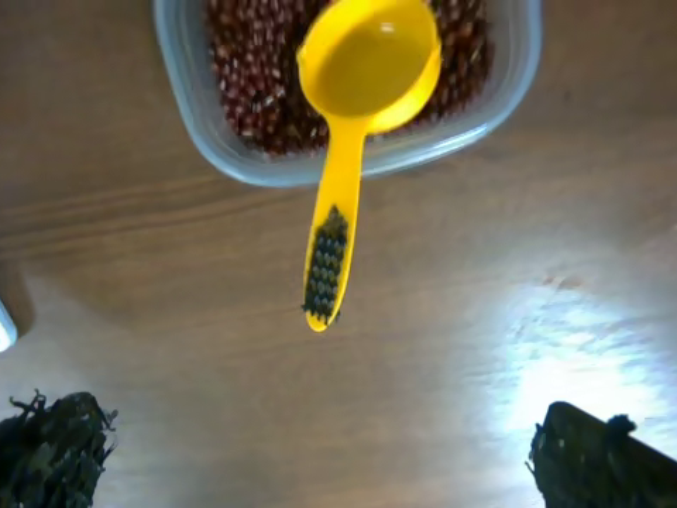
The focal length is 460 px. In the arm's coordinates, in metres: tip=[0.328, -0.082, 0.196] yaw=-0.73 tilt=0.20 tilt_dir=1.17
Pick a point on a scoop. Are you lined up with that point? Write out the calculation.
Scoop: pixel (364, 64)
Going straight down, the gripper lands at: (341, 275)
Offset right in the picture ≈ 0.008 m
Offset up in the picture ≈ 0.092 m
Picture right, in the arm's axes = (cos(yaw), sin(yaw)) = (cos(-0.73), sin(-0.73)) = (0.745, -0.667)
Picture up, in the arm's axes = (-sin(yaw), cos(yaw)) = (0.667, 0.745)
Move = offset right * picture right + offset up * picture up = 0.008 * (0.745, -0.667) + 0.092 * (0.667, 0.745) = (0.067, 0.063) m
Target = tip + move = (0.328, -0.082) + (0.067, 0.063) = (0.395, -0.019) m
Distance to move = sqrt(0.067^2 + 0.063^2) = 0.092 m
Lined up (within 0.02 m)? 0.092 >= 0.02, so no
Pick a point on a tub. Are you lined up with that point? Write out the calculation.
Tub: pixel (515, 58)
Going straight down, the gripper lands at: (341, 275)
Offset right in the picture ≈ 0.074 m
Offset up in the picture ≈ 0.093 m
Picture right, in the arm's axes = (cos(yaw), sin(yaw)) = (cos(-0.73), sin(-0.73)) = (0.745, -0.667)
Picture up, in the arm's axes = (-sin(yaw), cos(yaw)) = (0.667, 0.745)
Move = offset right * picture right + offset up * picture up = 0.074 * (0.745, -0.667) + 0.093 * (0.667, 0.745) = (0.117, 0.020) m
Target = tip + move = (0.328, -0.082) + (0.117, 0.020) = (0.445, -0.062) m
Distance to move = sqrt(0.117^2 + 0.020^2) = 0.119 m
Lined up (within 0.02 m)? 0.119 >= 0.02, so no
